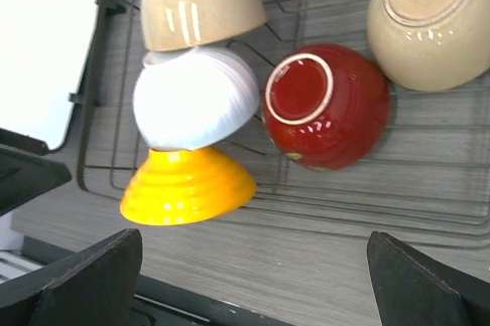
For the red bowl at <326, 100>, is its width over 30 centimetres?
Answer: No.
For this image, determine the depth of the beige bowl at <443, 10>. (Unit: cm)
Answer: About 26.5 centimetres.
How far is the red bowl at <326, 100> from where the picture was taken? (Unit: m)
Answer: About 0.302 metres.
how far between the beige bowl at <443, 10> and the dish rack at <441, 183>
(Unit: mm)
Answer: About 138 millimetres.
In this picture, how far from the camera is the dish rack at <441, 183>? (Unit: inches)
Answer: About 13.2 inches.
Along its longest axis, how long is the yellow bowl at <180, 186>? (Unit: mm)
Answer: About 113 millimetres.
